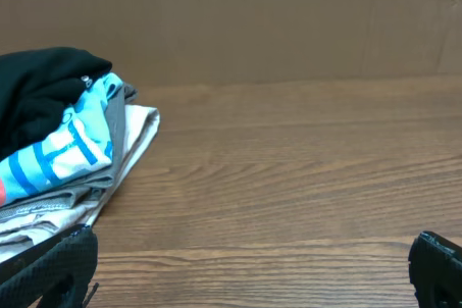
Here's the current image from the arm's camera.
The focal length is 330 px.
* **gap fingertips the black fabric located at x=2, y=96 (mm):** 336
